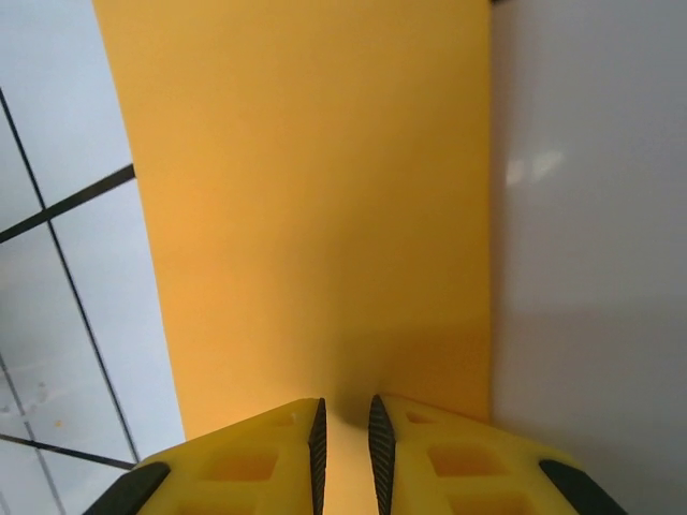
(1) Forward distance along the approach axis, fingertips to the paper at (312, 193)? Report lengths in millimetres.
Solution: roughly 14 millimetres
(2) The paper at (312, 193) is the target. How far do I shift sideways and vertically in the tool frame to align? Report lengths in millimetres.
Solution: 8 millimetres left; 47 millimetres up
